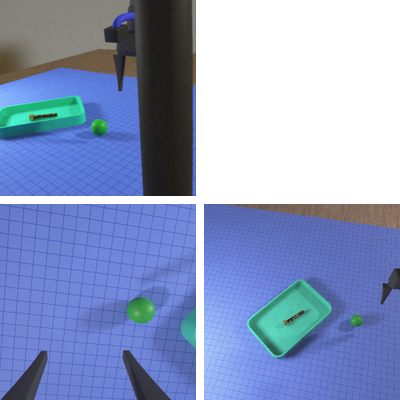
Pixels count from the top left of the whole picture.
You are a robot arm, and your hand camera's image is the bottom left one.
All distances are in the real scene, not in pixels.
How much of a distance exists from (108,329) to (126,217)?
17.6 centimetres

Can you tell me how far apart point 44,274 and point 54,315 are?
0.066 metres

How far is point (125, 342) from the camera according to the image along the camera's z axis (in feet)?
0.813

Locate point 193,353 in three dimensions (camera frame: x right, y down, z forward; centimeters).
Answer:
(16.6, 9.0, 26.9)

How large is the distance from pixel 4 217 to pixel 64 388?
11.14 inches

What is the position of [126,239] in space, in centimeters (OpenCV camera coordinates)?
(4.3, -9.6, 22.8)

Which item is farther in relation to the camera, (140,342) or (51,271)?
(140,342)

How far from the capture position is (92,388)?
0.249 m

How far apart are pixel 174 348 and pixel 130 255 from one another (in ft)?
0.579

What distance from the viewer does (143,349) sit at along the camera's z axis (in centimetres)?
25.4

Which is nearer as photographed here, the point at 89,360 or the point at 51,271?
the point at 51,271

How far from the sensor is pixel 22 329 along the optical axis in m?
0.219

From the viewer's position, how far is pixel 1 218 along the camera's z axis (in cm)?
19.7

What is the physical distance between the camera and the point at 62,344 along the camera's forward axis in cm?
23.2

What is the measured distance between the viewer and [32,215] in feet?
0.666

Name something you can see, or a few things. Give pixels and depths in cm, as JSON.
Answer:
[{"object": "ball", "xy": [141, 310], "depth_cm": 20.4}]

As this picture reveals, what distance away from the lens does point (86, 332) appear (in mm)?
236
